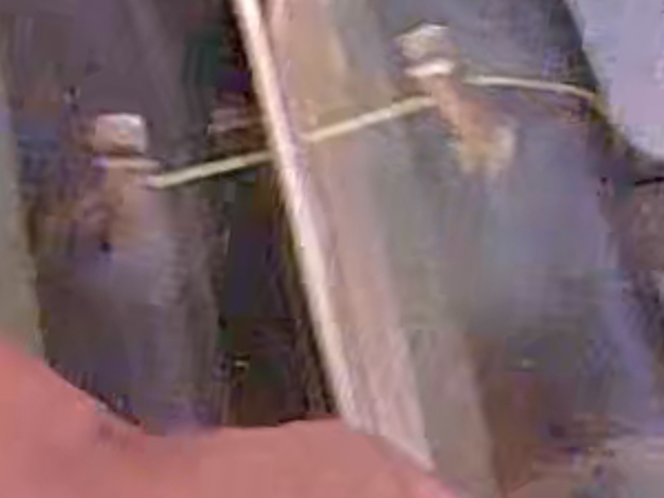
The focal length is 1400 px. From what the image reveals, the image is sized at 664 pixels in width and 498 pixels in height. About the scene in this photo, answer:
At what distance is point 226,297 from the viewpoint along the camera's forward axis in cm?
41.4

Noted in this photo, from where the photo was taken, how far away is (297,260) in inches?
16.04

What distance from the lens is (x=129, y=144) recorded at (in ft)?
1.179

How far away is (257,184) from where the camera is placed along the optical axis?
1.308 feet
